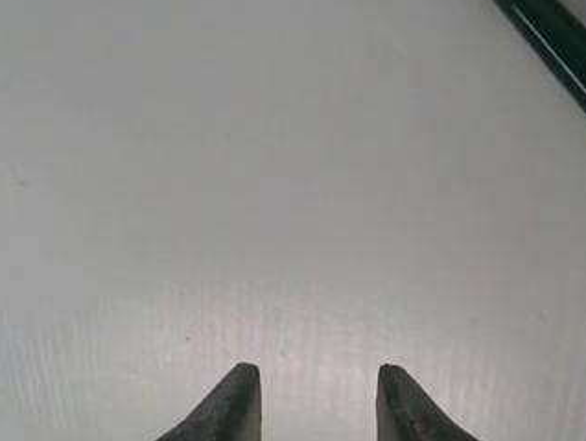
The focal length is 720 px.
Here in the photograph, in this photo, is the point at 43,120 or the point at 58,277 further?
the point at 58,277

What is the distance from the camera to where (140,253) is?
26.4 cm

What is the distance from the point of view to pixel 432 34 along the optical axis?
206 mm

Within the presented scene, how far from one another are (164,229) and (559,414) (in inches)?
5.84

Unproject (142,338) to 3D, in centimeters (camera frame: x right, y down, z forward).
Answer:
(-5.8, 4.6, 27.7)

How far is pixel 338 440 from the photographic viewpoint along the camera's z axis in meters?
0.261

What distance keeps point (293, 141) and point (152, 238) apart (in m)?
0.067

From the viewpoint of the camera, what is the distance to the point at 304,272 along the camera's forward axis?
0.244 meters

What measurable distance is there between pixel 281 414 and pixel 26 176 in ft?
0.422

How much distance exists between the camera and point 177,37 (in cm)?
23.3

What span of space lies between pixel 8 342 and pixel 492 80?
8.66 inches

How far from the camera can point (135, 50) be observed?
0.240 meters

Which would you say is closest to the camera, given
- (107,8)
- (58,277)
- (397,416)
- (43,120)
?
(397,416)

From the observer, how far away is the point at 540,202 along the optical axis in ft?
0.688

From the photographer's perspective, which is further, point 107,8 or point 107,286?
point 107,286

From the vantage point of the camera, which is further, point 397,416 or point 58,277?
point 58,277

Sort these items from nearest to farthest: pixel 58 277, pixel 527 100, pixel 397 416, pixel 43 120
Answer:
pixel 397 416
pixel 527 100
pixel 43 120
pixel 58 277

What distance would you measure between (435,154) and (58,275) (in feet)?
0.505

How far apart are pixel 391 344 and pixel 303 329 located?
0.032 m

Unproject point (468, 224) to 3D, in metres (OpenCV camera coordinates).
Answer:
(0.054, 0.001, 0.219)

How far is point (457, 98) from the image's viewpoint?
209 millimetres

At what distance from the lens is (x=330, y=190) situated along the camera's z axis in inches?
9.11

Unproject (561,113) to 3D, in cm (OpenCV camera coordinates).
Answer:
(7.5, -3.0, 20.1)
